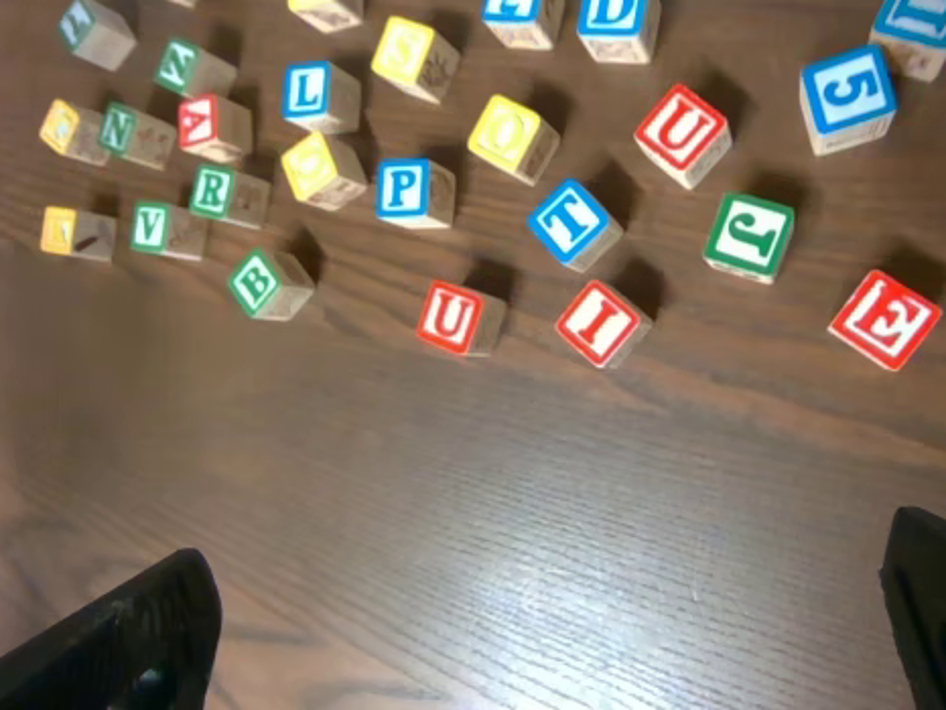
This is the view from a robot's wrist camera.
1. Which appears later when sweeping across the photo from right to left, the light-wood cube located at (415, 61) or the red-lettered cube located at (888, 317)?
The light-wood cube
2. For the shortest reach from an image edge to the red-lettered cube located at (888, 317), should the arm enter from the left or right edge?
Right
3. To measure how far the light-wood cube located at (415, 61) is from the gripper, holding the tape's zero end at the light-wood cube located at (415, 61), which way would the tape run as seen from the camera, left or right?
Right
